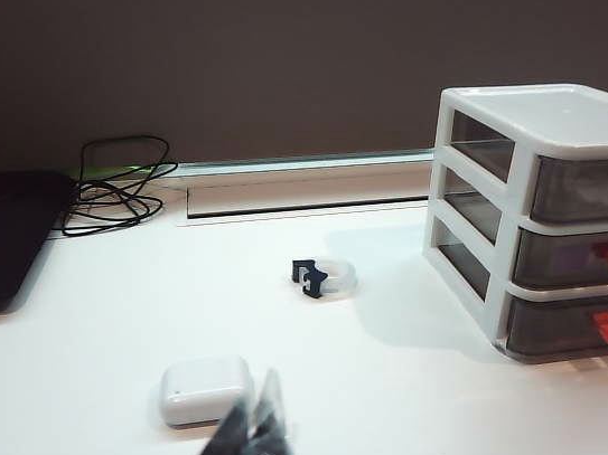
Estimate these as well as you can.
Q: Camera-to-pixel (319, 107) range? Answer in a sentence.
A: That's 26.0 inches.
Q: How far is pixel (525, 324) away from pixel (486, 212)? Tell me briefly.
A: approx 3.6 inches
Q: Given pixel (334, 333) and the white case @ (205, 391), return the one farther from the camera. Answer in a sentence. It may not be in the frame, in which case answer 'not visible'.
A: Pixel (334, 333) lies farther out.
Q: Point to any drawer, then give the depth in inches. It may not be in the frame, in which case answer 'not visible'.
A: (585, 192), 12.2 inches
